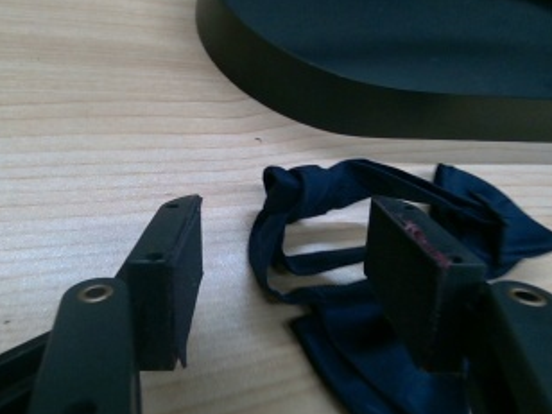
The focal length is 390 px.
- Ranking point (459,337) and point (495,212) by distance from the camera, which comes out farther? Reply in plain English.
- Comparing point (495,212) and point (459,337), the more distant object is point (495,212).
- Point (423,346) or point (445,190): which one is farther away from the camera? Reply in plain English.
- Of point (423,346) and point (445,190), the camera is farther from point (445,190).
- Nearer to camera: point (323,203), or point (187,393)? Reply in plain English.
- In this photo, of point (323,203) and point (187,393), the one closer to the camera is point (187,393).
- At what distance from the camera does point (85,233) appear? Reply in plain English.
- The distance from the camera to point (85,233) is 12.4 cm.
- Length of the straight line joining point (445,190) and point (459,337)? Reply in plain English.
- A string stretched from point (445,190) to point (459,337) would measure 9.3 cm.
